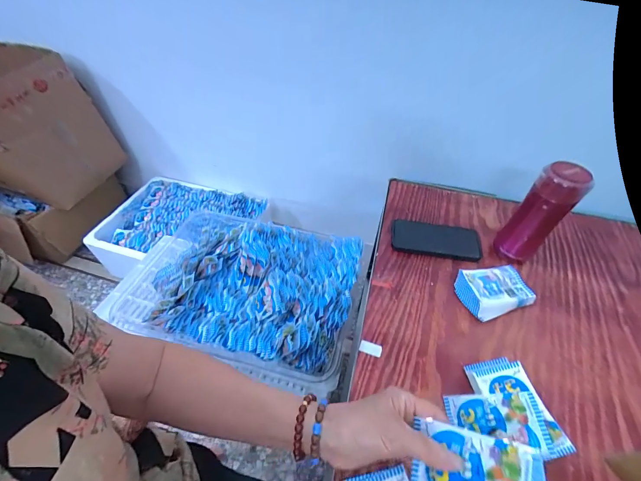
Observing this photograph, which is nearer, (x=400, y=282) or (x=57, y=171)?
(x=400, y=282)

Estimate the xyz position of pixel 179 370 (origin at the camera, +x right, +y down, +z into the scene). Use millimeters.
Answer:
(-151, 139, 315)

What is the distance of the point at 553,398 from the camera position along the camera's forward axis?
0.405 meters

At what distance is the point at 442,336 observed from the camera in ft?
1.507

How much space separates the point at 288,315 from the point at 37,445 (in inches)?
18.74

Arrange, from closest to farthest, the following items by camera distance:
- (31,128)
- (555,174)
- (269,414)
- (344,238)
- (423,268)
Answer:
(269,414) < (555,174) < (423,268) < (344,238) < (31,128)

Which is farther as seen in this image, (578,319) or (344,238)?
(344,238)

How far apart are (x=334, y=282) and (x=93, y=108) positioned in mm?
1152

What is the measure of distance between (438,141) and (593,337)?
0.661 meters

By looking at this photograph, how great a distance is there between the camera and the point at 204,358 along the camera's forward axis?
1.120 feet

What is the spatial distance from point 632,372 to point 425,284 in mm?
303

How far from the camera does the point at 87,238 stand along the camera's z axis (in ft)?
3.592

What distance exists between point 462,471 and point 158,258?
818 mm

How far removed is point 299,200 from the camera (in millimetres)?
1275

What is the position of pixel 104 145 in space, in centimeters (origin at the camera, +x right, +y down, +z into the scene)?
(-82.4, -36.2, 112.8)

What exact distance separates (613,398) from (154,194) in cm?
147.7

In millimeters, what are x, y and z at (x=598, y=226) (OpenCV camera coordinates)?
(589, -30, 627)

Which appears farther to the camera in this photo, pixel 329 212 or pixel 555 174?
pixel 329 212

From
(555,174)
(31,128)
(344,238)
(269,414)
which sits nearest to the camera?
(269,414)

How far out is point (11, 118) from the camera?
0.932 metres

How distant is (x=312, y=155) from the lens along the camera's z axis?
0.991 meters

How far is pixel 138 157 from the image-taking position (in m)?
1.269

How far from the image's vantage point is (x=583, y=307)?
0.503 meters
